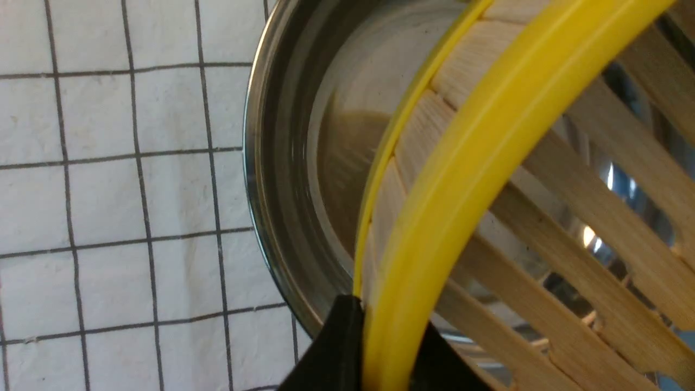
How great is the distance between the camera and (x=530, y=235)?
12.7cm

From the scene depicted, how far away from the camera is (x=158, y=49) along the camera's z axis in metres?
0.284

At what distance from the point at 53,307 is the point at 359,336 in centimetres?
25.2

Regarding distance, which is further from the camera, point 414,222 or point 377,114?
point 377,114

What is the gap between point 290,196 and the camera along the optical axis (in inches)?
10.30

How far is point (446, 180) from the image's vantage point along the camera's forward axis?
0.222 ft

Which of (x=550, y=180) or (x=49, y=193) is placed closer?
(x=550, y=180)

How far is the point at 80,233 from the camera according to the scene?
278 mm

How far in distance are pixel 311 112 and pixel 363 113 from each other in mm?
35

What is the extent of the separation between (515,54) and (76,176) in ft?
0.910

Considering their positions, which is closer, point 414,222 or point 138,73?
point 414,222

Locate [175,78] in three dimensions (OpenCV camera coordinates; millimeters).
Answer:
(-106, -73, 287)

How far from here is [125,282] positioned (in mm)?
284

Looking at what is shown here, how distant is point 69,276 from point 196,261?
6.8 centimetres

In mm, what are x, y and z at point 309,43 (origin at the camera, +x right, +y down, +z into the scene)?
(-26, -86, 261)

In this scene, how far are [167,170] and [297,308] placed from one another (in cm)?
12.0

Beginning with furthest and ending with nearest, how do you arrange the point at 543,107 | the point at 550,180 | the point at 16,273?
the point at 16,273 → the point at 550,180 → the point at 543,107

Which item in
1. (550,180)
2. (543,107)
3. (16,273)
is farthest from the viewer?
(16,273)

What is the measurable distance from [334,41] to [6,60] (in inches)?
7.03

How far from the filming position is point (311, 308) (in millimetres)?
235

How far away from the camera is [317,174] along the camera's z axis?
0.294m

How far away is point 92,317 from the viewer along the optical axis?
0.281 meters

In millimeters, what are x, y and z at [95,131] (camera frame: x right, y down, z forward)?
(-147, -41, 279)
